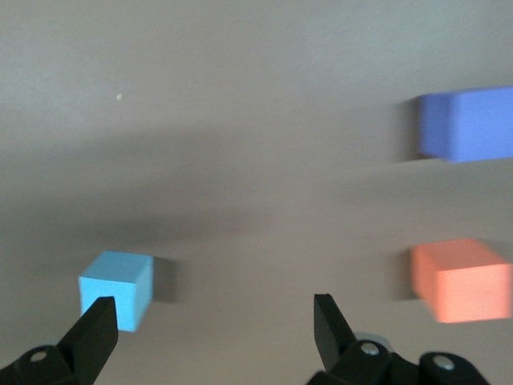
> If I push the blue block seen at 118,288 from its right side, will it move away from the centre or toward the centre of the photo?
away from the centre
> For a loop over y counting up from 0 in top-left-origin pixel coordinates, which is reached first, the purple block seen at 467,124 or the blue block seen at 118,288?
the purple block
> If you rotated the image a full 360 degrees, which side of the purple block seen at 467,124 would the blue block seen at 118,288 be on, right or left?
left
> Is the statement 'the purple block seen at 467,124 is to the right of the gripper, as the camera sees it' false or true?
true
